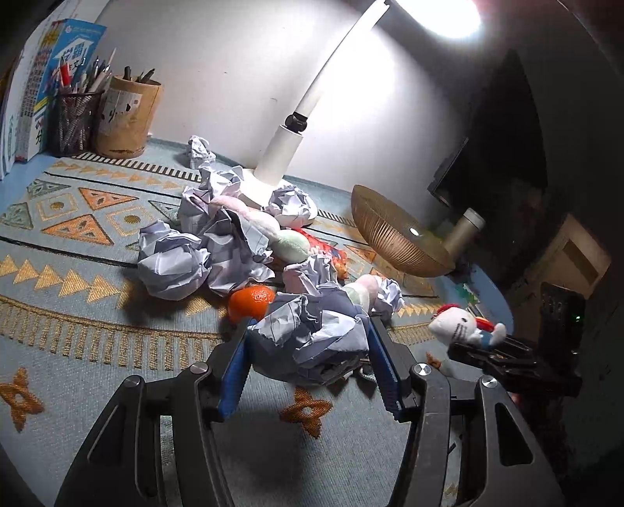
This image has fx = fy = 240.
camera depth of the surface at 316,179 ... 51.3 centimeters.
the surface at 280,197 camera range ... 27.3 centimeters.
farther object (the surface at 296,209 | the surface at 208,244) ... The surface at 296,209.
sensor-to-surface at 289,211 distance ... 26.7 centimeters.
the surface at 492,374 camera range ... 15.8 centimeters.
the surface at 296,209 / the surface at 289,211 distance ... 1.0 centimeters.
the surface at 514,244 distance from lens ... 64.1 centimeters.
